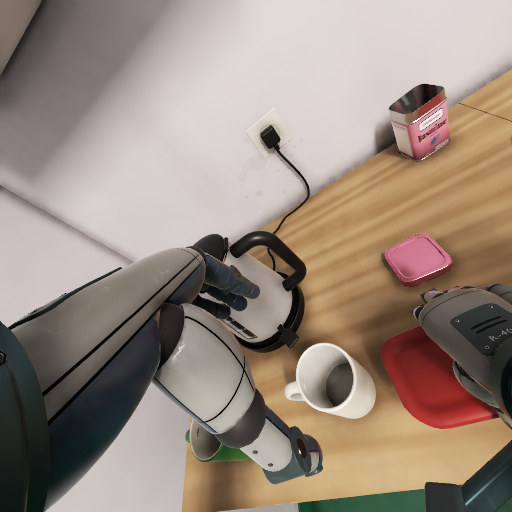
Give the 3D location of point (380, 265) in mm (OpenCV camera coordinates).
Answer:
(229, 17, 433)

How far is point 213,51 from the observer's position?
448mm

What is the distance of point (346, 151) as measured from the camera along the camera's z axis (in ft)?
1.998

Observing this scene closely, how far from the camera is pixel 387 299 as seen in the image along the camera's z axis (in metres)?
0.394

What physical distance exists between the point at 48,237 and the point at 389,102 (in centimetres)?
90.8

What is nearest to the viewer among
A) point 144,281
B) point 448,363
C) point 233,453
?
point 144,281

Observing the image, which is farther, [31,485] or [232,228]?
[232,228]

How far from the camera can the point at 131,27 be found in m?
0.415

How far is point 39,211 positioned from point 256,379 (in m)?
0.708

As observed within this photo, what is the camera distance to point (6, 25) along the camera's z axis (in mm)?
359

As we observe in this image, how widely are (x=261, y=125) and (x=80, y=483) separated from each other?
2.698 ft

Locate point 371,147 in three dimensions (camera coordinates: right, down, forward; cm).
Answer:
(29.9, -28.0, 60.8)

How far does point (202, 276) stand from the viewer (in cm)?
11.3

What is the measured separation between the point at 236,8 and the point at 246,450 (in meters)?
0.601

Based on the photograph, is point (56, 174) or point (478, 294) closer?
point (478, 294)

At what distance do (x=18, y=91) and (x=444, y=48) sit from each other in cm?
85.6

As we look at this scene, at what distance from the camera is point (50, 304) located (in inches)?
2.54

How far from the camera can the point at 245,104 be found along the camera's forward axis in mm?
514

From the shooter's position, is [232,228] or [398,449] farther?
[232,228]

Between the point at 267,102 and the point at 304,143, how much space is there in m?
0.131

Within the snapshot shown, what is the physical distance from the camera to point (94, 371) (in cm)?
5.2

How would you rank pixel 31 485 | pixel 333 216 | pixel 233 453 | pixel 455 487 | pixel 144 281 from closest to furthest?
pixel 31 485 < pixel 144 281 < pixel 455 487 < pixel 233 453 < pixel 333 216

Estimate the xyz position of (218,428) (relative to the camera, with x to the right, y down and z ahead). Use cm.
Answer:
(-1.3, 6.0, 8.2)
